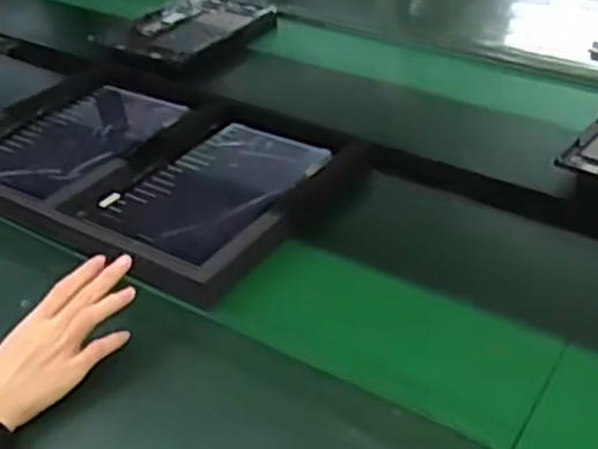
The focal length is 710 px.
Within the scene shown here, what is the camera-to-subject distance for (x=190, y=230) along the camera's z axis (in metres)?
0.693

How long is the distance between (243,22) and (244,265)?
0.612 metres

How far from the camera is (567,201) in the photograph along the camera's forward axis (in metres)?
0.777

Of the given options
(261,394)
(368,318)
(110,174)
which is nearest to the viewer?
(261,394)

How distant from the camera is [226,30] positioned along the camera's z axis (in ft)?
3.689

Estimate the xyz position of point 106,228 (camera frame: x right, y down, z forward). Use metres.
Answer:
(-0.188, 0.005, 0.712)

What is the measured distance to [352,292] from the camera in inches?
25.11

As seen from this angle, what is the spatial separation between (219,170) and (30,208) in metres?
0.196

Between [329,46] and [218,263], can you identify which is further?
[329,46]

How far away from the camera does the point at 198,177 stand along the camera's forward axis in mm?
786

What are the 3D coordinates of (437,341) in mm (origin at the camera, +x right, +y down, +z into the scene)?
(116, 98, 588)

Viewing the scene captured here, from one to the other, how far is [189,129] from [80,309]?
35.9cm

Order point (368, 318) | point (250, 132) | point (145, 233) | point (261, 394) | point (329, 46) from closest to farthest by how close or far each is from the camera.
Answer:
point (261, 394) → point (368, 318) → point (145, 233) → point (250, 132) → point (329, 46)

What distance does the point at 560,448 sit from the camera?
52.5 cm

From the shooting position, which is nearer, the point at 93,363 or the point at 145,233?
the point at 93,363

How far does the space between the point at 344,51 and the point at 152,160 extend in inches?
20.36

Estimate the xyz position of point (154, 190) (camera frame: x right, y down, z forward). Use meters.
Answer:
(-0.153, -0.036, 0.773)

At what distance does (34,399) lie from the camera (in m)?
0.542

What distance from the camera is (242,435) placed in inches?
20.81

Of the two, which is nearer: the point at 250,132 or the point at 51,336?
the point at 51,336

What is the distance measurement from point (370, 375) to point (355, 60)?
2.502 feet

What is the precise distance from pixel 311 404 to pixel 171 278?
166 mm

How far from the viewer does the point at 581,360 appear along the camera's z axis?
576 mm
